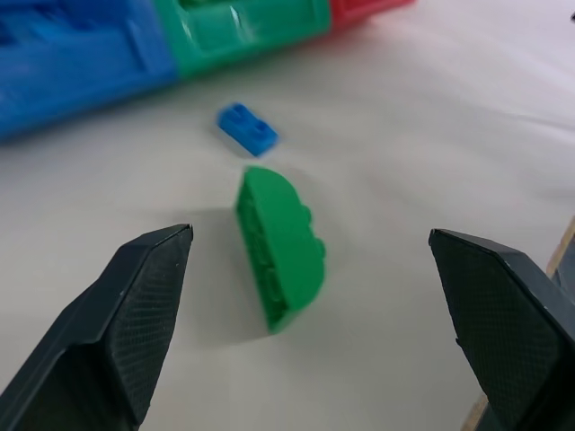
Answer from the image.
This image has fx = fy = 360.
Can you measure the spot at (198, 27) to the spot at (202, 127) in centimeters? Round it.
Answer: About 5 centimeters
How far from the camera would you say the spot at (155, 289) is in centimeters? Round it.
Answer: About 7 centimeters
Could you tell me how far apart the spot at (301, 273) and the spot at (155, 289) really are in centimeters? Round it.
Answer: About 6 centimeters
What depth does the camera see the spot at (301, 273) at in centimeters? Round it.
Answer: About 13 centimeters
